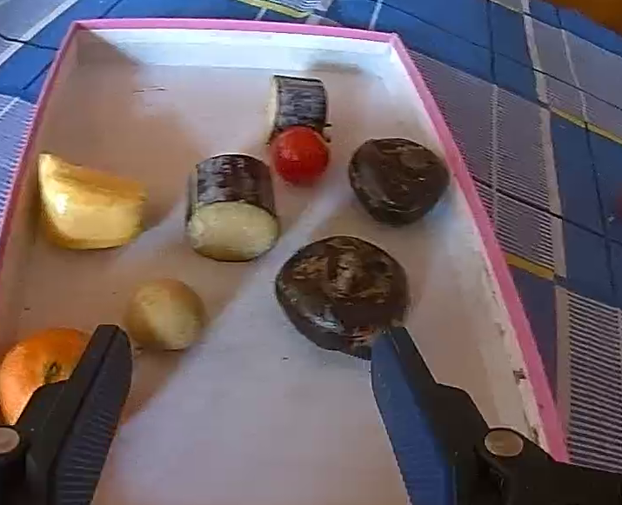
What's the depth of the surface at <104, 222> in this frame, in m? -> 0.193 metres
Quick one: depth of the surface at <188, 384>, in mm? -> 181 millimetres
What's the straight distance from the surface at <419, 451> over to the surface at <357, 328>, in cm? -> 9.7 centimetres
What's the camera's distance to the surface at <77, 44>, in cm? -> 25.7 centimetres
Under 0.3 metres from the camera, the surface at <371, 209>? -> Yes
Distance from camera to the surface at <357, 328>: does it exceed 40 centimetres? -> No
